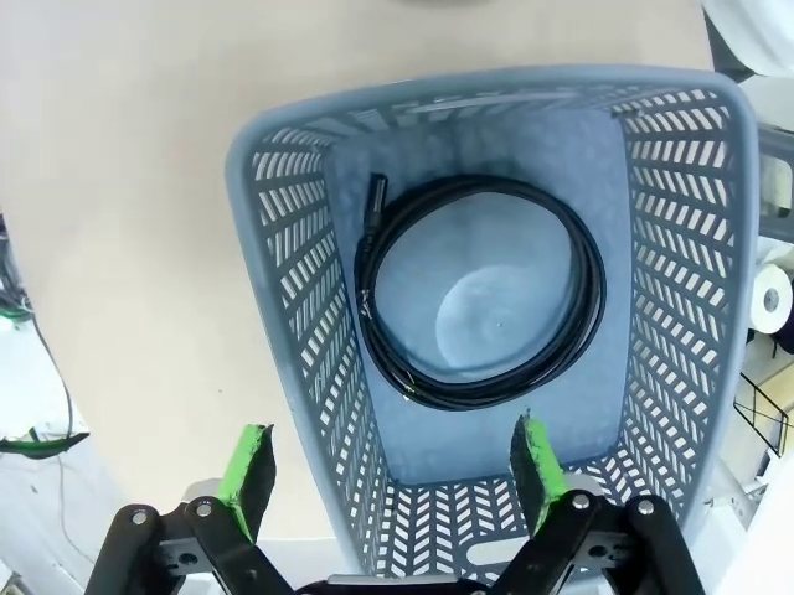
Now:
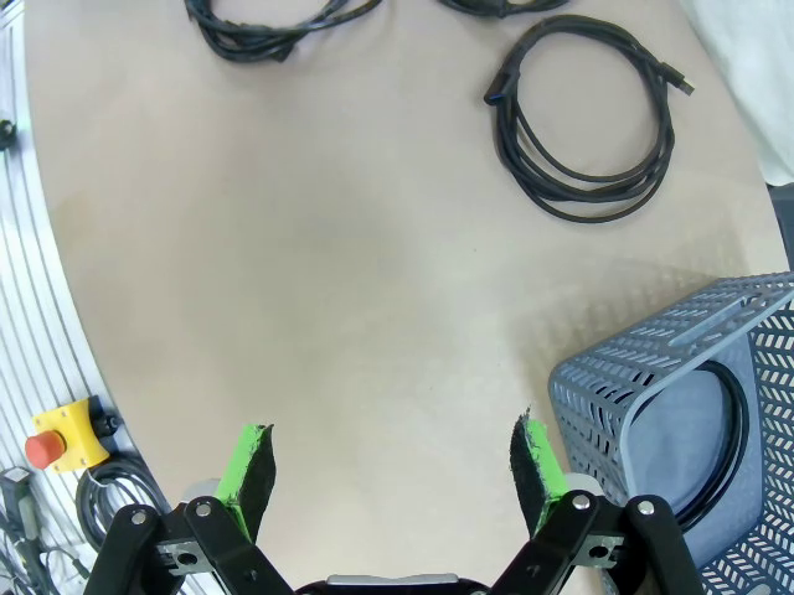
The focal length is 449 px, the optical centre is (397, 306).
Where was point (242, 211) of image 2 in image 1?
out of view
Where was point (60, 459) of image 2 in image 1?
out of view
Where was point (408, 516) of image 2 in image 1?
[171, 272]
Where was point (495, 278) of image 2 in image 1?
[285, 36]
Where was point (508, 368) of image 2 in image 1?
hidden
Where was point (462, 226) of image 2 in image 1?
out of view
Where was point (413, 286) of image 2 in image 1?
[205, 38]
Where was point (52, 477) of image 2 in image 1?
out of view
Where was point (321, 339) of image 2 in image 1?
[124, 83]
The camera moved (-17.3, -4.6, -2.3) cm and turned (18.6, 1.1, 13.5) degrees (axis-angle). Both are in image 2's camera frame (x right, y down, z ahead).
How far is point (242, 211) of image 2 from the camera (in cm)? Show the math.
In image 1: out of view, so can't triangulate
Depth ≈ 29.4 cm
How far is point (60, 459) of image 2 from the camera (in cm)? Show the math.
In image 1: out of view, so can't triangulate
Depth ≈ 38.1 cm
